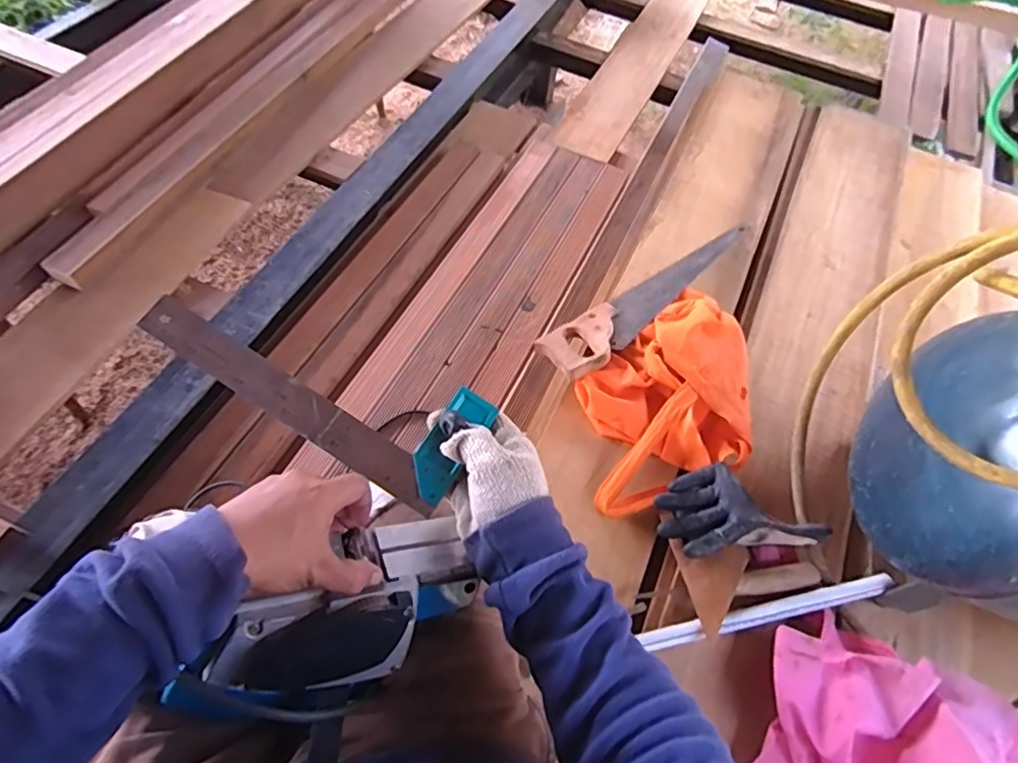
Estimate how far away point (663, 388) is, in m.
0.758
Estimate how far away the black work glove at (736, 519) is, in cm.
69.3
